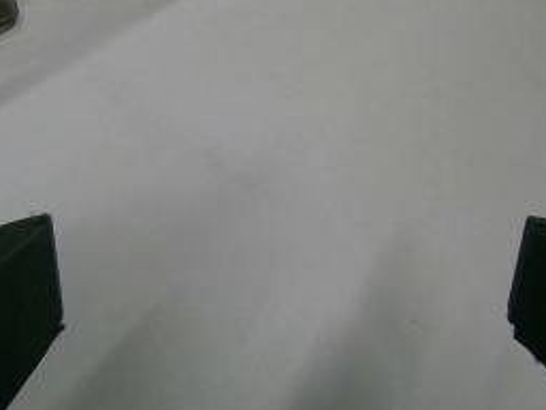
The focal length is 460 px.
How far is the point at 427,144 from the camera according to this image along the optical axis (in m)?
0.175

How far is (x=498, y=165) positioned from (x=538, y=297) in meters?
0.105

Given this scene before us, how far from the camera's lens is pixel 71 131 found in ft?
0.482

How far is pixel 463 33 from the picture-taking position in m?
0.227

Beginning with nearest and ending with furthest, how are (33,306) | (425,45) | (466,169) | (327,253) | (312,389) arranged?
(33,306) → (312,389) → (327,253) → (466,169) → (425,45)

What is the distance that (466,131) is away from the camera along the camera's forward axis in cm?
18.4

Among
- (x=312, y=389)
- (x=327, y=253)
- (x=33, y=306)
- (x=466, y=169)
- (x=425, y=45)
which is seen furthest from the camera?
(x=425, y=45)

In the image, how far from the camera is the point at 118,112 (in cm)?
15.5

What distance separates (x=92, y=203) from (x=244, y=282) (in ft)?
0.165

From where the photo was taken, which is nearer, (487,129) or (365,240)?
(365,240)

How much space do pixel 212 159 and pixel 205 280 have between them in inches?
1.73

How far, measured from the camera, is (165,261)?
0.415 ft

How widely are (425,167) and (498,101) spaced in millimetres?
60

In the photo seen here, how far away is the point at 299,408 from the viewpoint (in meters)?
0.111

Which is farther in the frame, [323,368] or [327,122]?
[327,122]

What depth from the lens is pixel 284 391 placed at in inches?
4.42

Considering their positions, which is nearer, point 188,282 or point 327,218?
point 188,282

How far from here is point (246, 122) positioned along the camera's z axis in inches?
6.46

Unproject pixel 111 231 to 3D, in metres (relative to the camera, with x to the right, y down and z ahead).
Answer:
(-0.046, 0.008, 0.128)

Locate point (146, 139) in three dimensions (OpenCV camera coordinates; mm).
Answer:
(-42, -22, 150)

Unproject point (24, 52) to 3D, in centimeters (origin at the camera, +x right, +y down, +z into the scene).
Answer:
(-9.2, -5.7, 16.4)

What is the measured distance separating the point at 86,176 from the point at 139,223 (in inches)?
0.95

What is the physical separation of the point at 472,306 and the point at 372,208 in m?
0.041
